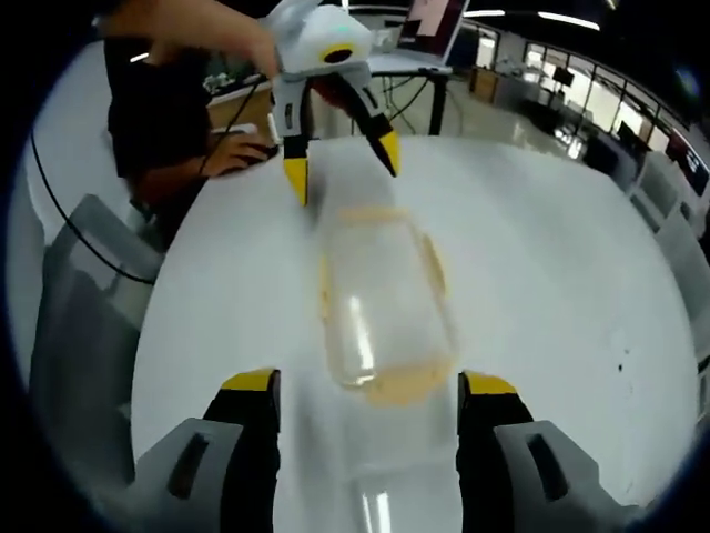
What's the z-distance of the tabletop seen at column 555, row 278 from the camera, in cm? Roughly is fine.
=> 21 centimeters.
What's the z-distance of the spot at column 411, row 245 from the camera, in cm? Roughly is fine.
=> 24 centimeters.
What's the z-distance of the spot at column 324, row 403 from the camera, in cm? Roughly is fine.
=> 16 centimeters.
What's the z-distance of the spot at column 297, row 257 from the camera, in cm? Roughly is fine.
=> 24 centimeters.
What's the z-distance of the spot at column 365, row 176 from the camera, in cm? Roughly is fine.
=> 32 centimeters.
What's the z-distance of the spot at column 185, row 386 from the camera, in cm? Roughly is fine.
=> 15 centimeters.
